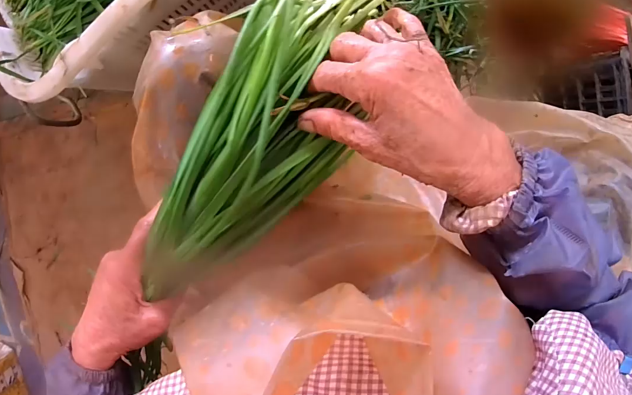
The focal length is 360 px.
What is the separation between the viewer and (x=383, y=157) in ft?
0.73

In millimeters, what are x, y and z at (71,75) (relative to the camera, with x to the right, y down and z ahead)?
(-270, -135, 317)

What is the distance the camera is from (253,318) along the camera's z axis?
21.8cm

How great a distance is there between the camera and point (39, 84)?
0.31m

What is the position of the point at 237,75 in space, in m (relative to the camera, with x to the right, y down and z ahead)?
(-0.051, -0.081, 0.226)

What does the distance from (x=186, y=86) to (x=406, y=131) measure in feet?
0.55

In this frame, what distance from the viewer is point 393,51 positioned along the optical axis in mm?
199

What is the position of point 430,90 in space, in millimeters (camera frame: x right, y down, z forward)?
(69, -61, 200)

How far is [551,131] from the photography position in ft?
1.21

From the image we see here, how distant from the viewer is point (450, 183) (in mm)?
211

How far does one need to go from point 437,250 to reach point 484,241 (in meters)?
0.04

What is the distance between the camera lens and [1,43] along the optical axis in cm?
31.2

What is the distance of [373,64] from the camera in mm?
198

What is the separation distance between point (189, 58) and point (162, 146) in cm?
7.7

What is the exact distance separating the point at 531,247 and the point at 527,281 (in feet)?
0.12

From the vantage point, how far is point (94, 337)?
23.6cm
